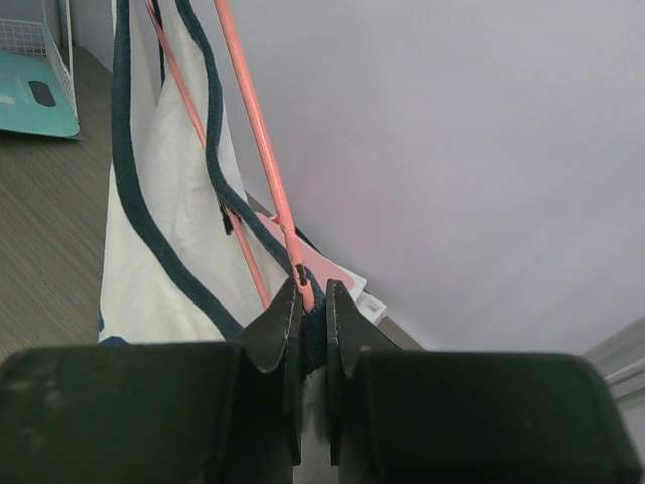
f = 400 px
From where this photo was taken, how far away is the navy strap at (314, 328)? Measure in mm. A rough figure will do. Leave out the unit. 114
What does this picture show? A dark two-fingered gripper is closed on white cloth with dark blue-green edging beside thin pink rods, with a pale wall and a grey-brown floor behind.
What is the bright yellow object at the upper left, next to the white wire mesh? The object next to the white mesh is turquoise, not yellow.
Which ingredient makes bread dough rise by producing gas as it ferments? Yeast
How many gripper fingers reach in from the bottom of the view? There are two gripper fingers.
